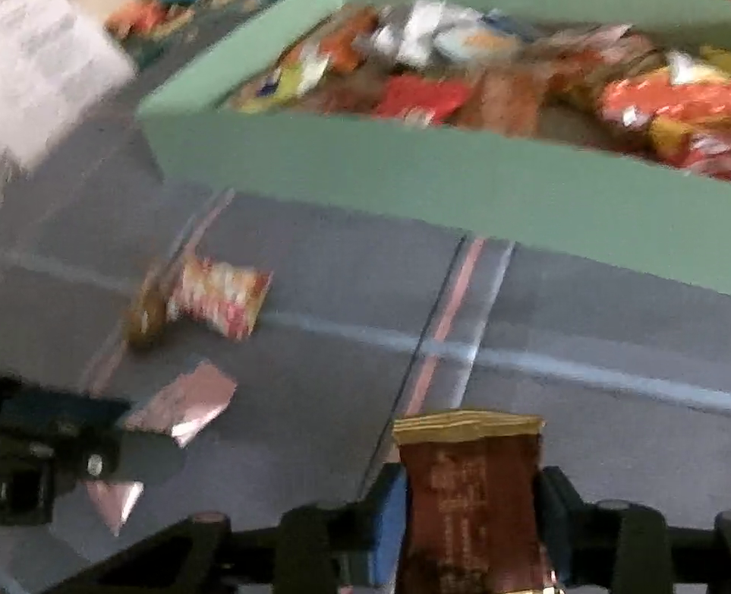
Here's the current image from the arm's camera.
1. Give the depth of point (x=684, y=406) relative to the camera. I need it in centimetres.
It's about 18.2 centimetres away.
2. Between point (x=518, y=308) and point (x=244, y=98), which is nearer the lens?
Point (x=518, y=308), by the look of it.
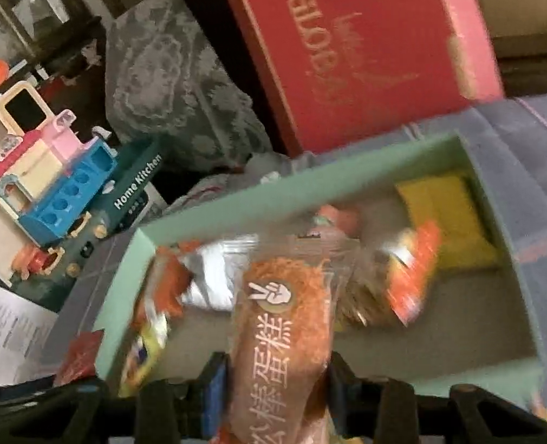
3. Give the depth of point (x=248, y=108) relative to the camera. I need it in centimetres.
It's about 89.0 centimetres away.
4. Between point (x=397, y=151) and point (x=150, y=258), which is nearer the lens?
Point (x=397, y=151), by the look of it.
